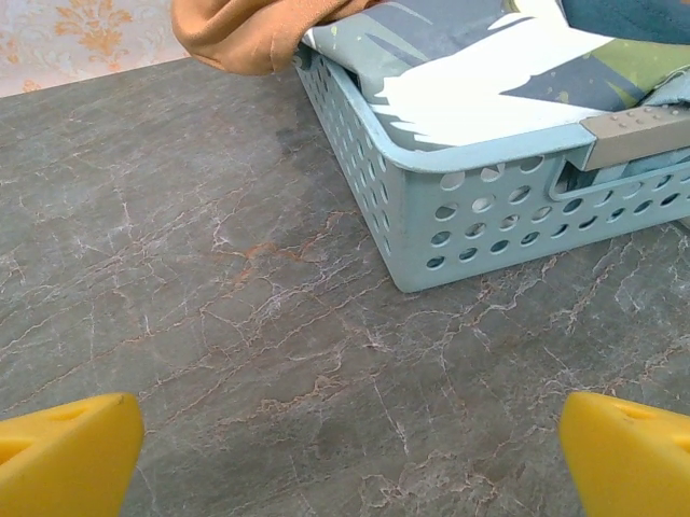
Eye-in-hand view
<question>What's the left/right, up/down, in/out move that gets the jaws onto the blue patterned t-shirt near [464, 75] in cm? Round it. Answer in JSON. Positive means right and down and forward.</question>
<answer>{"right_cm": 4, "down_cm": -6, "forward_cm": 9}</answer>
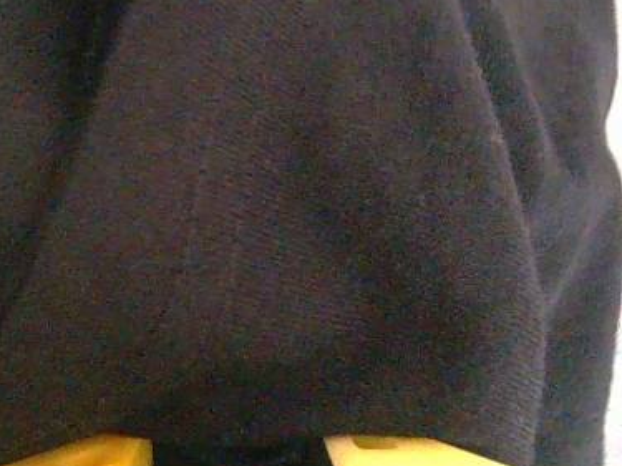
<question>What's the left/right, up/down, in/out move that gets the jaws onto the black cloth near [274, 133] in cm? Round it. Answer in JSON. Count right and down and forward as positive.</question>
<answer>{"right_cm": 1, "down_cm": -4, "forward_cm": 1}</answer>
